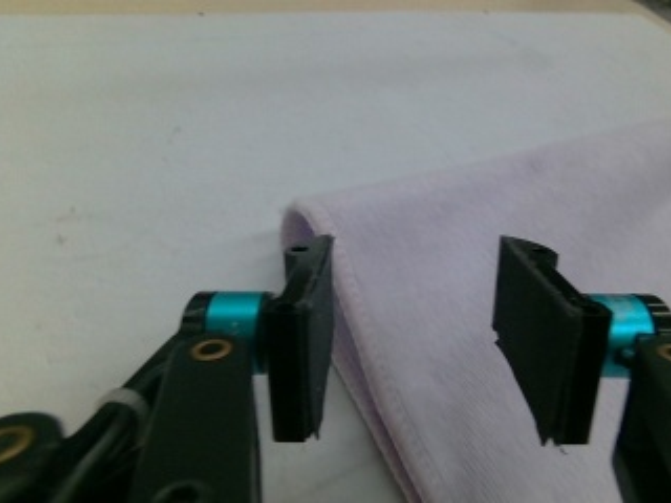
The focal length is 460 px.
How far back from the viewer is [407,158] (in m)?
0.198

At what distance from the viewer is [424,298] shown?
13.7 centimetres

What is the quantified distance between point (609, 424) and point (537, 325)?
0.068 metres

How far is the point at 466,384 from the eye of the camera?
0.123 meters

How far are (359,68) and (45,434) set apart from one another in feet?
0.729

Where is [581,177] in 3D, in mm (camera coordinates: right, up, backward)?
(103, 31, -181)

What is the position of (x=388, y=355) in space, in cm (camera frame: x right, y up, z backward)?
(1.5, -2.9, -12.6)

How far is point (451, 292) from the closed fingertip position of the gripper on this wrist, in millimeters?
38

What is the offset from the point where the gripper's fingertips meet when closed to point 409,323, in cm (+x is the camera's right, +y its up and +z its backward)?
(0.2, -1.3, -1.4)

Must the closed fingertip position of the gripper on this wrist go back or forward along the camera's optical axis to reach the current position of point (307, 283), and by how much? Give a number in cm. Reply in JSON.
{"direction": "back", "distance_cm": 3.3}

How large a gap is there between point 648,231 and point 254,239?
0.164m

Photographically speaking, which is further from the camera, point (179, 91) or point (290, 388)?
point (179, 91)

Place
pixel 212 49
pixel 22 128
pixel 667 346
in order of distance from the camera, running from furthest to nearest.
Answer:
pixel 212 49 > pixel 22 128 > pixel 667 346

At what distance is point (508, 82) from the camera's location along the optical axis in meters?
0.260

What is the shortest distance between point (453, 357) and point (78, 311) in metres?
0.105

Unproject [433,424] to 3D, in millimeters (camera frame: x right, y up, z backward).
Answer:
(27, -48, -124)

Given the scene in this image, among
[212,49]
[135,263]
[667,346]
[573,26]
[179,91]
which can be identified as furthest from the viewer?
[573,26]

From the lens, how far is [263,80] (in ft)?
0.706

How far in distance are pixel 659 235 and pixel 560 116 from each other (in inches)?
3.72

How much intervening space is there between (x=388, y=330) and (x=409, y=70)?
0.176 m

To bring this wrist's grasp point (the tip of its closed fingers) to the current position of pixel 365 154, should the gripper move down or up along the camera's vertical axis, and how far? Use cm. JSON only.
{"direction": "up", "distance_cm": 4.9}

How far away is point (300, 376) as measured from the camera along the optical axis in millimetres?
73

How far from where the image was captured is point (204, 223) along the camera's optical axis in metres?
0.157

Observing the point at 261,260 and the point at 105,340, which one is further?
the point at 261,260

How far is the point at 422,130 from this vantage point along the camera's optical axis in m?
0.213

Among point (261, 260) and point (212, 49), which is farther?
point (212, 49)

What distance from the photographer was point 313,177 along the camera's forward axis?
180 mm
